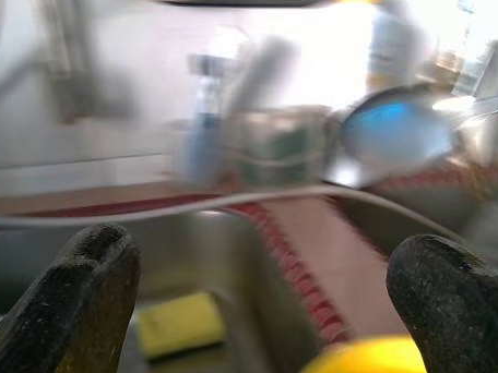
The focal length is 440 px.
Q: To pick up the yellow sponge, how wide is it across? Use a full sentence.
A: Side to side, the width of the yellow sponge is about 9.7 cm.
